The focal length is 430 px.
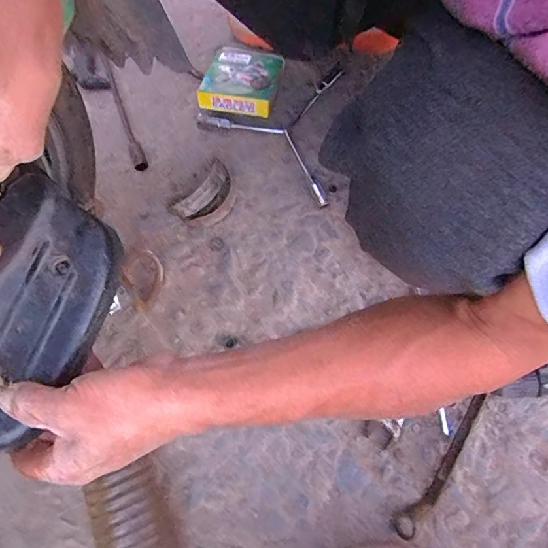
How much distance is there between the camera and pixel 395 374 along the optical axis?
301 millimetres

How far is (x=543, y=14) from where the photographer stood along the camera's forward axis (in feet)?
0.651

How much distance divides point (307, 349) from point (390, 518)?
31.8cm

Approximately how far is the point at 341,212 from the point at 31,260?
421 mm

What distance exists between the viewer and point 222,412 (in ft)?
0.908

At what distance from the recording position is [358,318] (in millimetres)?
330

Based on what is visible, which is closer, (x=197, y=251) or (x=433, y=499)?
(x=433, y=499)

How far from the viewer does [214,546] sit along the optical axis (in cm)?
50.0

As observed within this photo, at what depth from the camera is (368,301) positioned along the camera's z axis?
580mm

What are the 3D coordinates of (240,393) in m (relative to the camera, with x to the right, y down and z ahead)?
(-0.022, 0.078, 0.281)

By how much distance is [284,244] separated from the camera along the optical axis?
60.6 cm

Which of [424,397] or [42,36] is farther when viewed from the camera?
[424,397]

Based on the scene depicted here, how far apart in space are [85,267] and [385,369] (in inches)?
8.96

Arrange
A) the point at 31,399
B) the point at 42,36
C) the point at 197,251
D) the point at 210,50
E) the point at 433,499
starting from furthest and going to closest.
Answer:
the point at 210,50 → the point at 197,251 → the point at 433,499 → the point at 31,399 → the point at 42,36

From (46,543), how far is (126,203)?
1.435ft

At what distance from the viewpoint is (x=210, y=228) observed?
61.4cm

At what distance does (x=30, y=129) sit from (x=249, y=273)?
1.368 ft

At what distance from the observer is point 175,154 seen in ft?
2.161

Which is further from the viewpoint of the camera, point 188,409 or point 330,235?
point 330,235

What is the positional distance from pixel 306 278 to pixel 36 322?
0.362 m

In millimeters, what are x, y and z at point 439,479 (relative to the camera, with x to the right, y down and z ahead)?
(196, 243, 510)

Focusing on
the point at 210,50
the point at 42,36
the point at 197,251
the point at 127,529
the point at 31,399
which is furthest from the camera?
the point at 210,50

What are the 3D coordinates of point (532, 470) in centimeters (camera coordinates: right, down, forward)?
(31.4, 23.9, 52.4)
